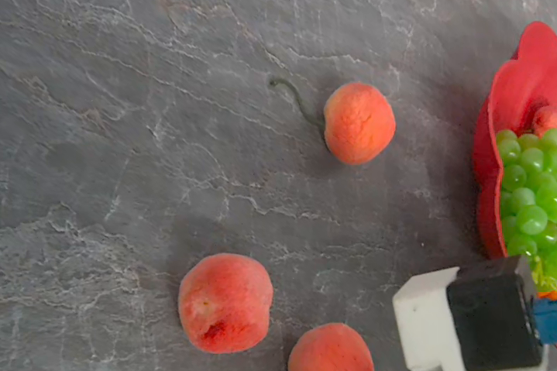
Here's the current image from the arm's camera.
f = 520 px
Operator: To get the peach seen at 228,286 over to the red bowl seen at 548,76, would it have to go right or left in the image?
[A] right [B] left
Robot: [A]
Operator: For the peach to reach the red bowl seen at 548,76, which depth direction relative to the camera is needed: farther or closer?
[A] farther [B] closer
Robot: [A]
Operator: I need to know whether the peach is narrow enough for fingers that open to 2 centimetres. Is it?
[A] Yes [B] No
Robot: [B]
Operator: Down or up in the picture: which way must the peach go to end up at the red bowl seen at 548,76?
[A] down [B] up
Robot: [B]
